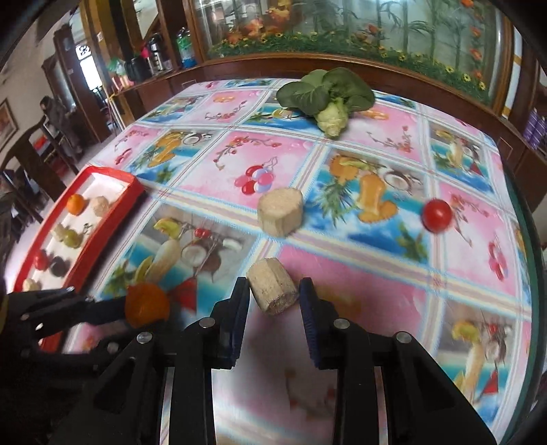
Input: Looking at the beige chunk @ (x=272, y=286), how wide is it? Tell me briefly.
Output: Edge to edge, the beige chunk @ (x=272, y=286) spans 2.3 cm.
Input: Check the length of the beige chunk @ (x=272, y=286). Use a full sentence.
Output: Measured along its longest side, the beige chunk @ (x=272, y=286) is about 3.3 cm.
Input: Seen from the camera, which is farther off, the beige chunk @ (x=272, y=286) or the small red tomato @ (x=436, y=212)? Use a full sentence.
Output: As for the beige chunk @ (x=272, y=286) and the small red tomato @ (x=436, y=212), the farther away is the small red tomato.
